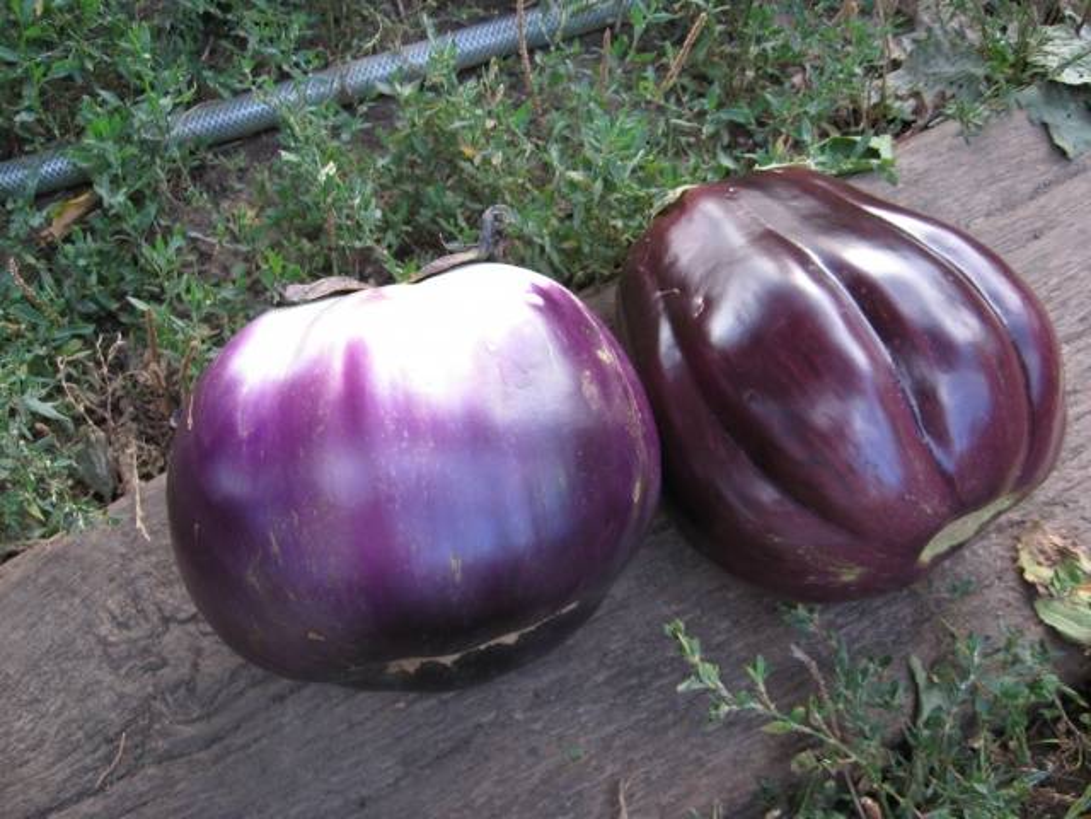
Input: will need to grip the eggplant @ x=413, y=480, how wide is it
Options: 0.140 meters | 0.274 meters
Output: 0.140 meters
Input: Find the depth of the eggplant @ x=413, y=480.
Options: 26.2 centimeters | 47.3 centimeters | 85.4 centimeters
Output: 47.3 centimeters
